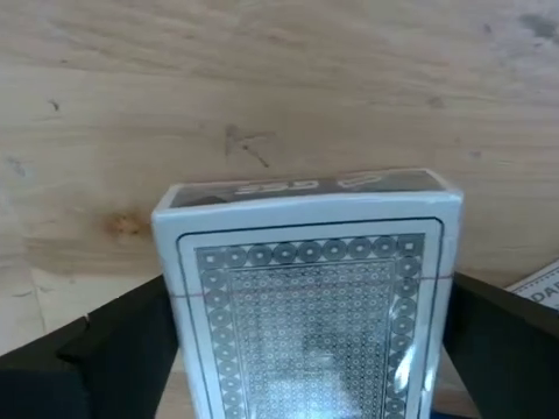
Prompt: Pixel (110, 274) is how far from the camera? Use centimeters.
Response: 11.1 cm

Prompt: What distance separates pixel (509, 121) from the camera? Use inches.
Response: 3.6 in

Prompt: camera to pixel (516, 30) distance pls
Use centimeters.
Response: 8.5 cm

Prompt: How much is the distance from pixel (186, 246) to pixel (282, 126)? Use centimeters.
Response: 3.7 cm

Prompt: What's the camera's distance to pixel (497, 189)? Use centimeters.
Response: 9.9 cm

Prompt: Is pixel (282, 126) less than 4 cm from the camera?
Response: no

